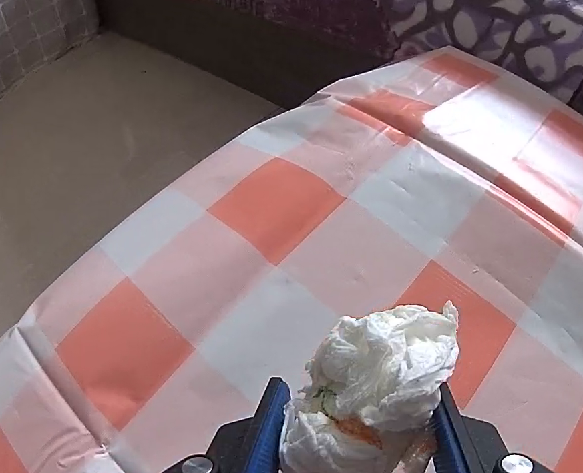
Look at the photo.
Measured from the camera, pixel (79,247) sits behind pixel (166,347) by 0.376 m.
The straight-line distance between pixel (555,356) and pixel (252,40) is 0.599 m.
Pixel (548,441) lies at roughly 0.148 m from the camera.
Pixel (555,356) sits 0.171 m from the camera.
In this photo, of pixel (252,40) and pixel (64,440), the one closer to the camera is pixel (64,440).
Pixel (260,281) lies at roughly 0.202 m from the camera.
